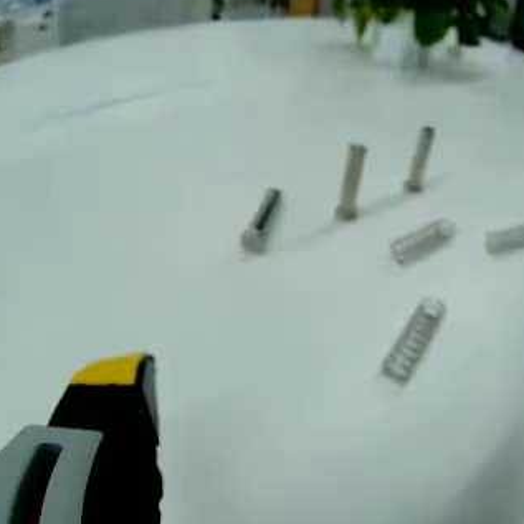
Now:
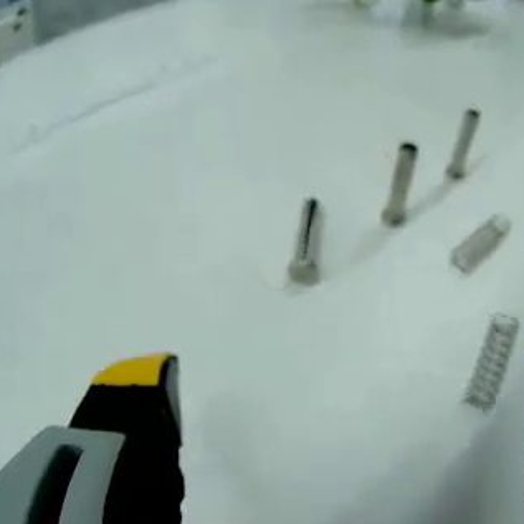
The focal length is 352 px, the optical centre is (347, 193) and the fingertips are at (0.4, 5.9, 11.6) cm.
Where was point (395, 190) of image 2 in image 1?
[347, 188]
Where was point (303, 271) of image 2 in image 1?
[254, 242]
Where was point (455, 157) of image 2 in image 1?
[413, 171]
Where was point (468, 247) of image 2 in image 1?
[408, 242]
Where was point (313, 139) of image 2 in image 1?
[291, 150]
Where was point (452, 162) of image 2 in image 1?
[410, 176]
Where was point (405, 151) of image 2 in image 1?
[355, 151]
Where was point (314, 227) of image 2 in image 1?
[272, 216]
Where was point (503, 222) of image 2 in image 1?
[449, 226]
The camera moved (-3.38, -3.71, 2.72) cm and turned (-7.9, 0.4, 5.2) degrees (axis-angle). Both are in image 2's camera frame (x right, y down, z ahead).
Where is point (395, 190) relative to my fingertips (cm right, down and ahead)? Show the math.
Match in image 1: (347, 188)
Lens distortion: small
Corrected for the turn = (347, 188) rotated by (7.9, -0.4, -5.2) degrees = (342, 139)
Parallax in x = 342 - 395 = -53 px
Pixels from centre = 342 - 347 = -5 px
Depth = (focal length * move right - pixels from centre * move ahead) / parallax = (352 * (-3.38) - (-5) * 2.72) / (-53) = (-1189.76 - (-13.6)) / (-53) = -1176.16 / (-53) = 22.2 cm
Right of the camera = (x - centre x) * depth / focal length = (395 - 347) * 22.2 / 352 = 3.0 cm
Down from the camera = (y - centre y) * depth / focal length = (190 - 193) * 22.2 / 352 = -0.2 cm
From the fingertips = (right, down, depth) - fingertips = (3.0, -0.2, 22.2) - (0.4, 5.9, 11.6) = (2.6, -6.1, 10.6) cm
Is that point where the fingertips would close? no
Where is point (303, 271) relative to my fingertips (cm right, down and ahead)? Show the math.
Match in image 1: (254, 242)
Lens distortion: small
Corrected for the turn = (254, 242) rotated by (7.9, -0.4, -5.2) degrees = (255, 201)
Parallax in y = 201 - 271 = -70 px
Pixels from centre = 201 - 193 = 8 px
Depth = (focal length * move down - pixels from centre * move ahead) / parallax = (352 * (-3.71) - 8 * 2.72) / (-70) = (-1305.92 - 21.76) / (-70) = -1327.68 / (-70) = 19.0 cm
Right of the camera = (x - centre x) * depth / focal length = (303 - 347) * 19.0 / 352 = -2.4 cm
Down from the camera = (y - centre y) * depth / focal length = (271 - 193) * 19.0 / 352 = 4.2 cm
From the fingertips = (right, down, depth) - fingertips = (-2.4, 4.2, 19.0) - (0.4, 5.9, 11.6) = (-2.8, -1.7, 7.4) cm
Is that point where the fingertips would close? no
